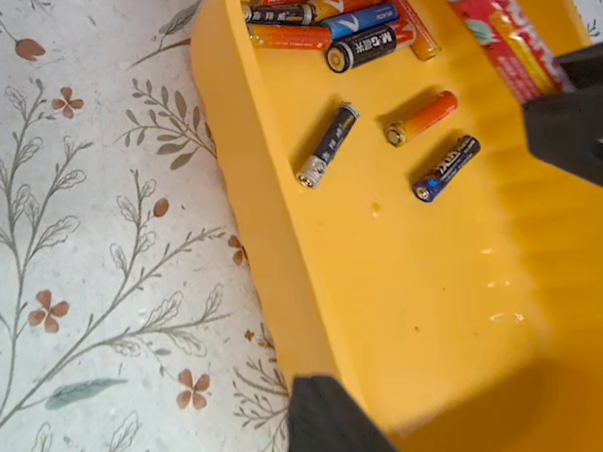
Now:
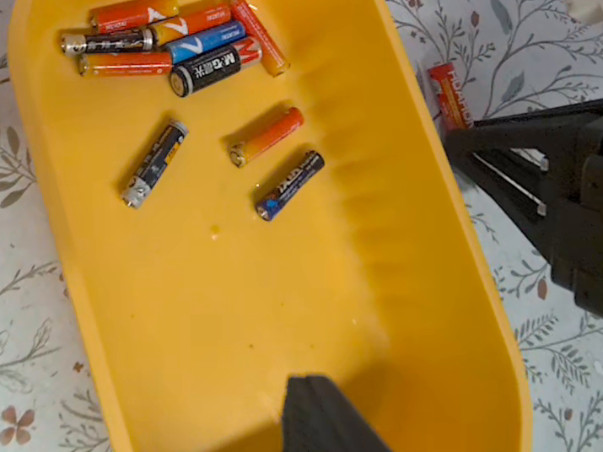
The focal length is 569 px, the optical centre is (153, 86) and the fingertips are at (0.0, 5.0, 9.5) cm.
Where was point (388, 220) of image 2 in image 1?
[550, 207]
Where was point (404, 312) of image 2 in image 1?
[572, 303]
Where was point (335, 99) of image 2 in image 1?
[487, 85]
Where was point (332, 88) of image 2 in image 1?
[484, 74]
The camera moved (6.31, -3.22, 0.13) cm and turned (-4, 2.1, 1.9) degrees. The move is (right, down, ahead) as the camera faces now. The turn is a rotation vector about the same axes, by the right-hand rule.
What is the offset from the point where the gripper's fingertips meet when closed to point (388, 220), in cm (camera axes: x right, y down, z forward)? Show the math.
In image 1: (550, 207)
Lens distortion: small
With the camera's turn undone = (550, 207) rotated by (4, -2.1, -1.9) degrees = (519, 151)
Disparity in x = 519 - 388 = 131 px
Pixels from centre = 519 - 153 = 366 px
Depth = (focal length · move right - pixels from centre · move ahead) / disparity = (569 · 6.31 - 366 · 0.13) / 131 = (3590.39 - 47.58) / 131 = 3542.81 / 131 = 27.0 cm
Right of the camera ≈ 11.2 cm
Down from the camera ≈ 6.0 cm
Offset = (right, down, depth) - fingertips = (11.2, 6.0, 27.0) - (0.0, 5.0, 9.5) = (11.2, 1.0, 17.5) cm
Between the fingers? no
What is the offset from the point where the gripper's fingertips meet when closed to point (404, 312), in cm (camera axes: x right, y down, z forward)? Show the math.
In image 1: (572, 303)
Lens distortion: small
With the camera's turn undone = (572, 303) rotated by (4, -2.1, -1.9) degrees = (538, 241)
Disparity in x = 538 - 404 = 134 px
Pixels from centre = 538 - 153 = 385 px
Depth = (focal length · move right - pixels from centre · move ahead) / disparity = (569 · 6.31 - 385 · 0.13) / 134 = (3590.39 - 50.05) / 134 = 3540.34 / 134 = 26.4 cm
Right of the camera ≈ 11.7 cm
Down from the camera ≈ 9.9 cm
Offset = (right, down, depth) - fingertips = (11.7, 9.9, 26.4) - (0.0, 5.0, 9.5) = (11.7, 4.9, 16.9) cm
Between the fingers? no
